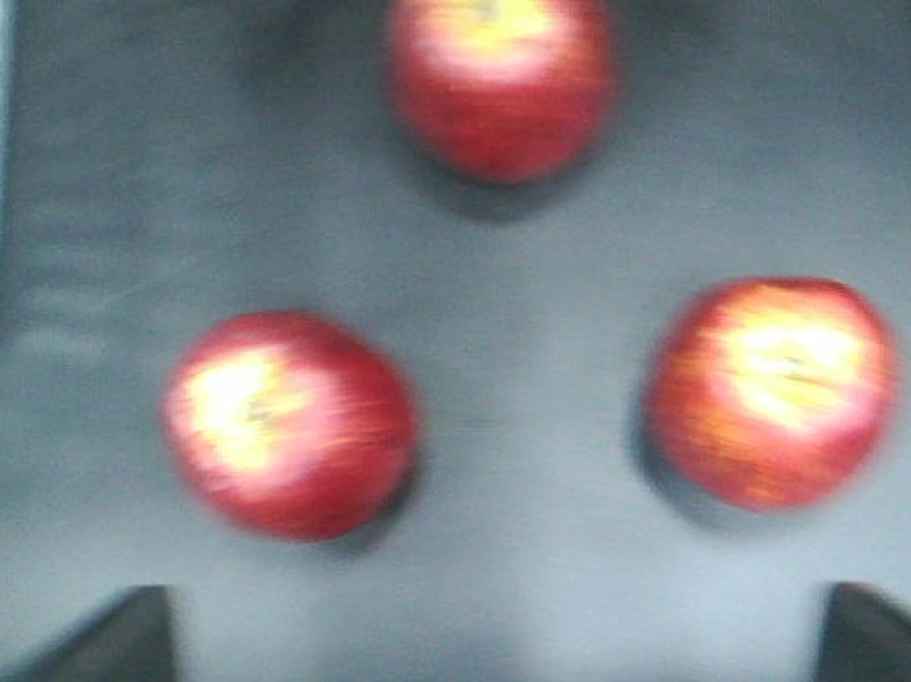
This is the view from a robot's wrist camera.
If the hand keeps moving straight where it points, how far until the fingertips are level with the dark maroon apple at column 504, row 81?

The dark maroon apple at column 504, row 81 is 18.6 cm ahead.

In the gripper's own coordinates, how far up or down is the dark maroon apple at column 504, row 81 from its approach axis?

The gripper should go 6.6 cm up.

